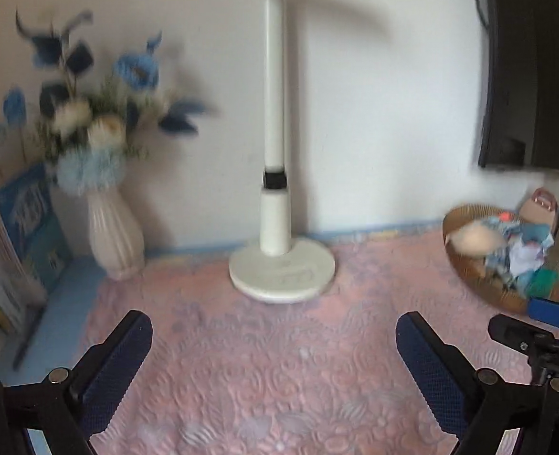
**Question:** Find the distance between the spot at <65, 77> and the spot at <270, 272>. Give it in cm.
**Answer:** ~41.2 centimetres

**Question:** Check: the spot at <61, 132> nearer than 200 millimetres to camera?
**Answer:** no

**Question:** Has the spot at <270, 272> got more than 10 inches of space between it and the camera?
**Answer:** yes

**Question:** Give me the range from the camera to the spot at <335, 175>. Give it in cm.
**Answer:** ~49.8 centimetres

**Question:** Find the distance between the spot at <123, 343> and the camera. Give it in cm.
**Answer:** ~8.2 centimetres

